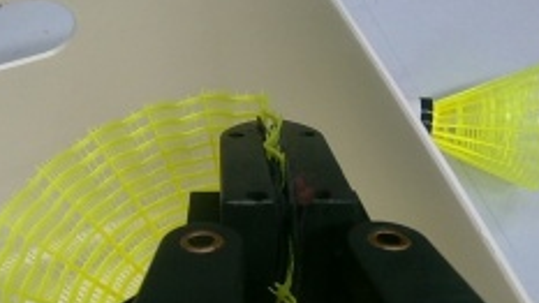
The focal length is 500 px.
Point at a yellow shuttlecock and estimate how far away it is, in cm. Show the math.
Location: (498, 123)
Opposite edges: (489, 82), (520, 184)
Span in the image = √((520 − 489)² + (184 − 82)²) = 107 px
Physical span ≈ 5.4 cm
Depth = focal length × physical span / span in the image = 500 × 5.4 / 107 = 25.2 cm
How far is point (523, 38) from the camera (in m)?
0.317
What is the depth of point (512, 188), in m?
0.276
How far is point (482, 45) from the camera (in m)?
0.309
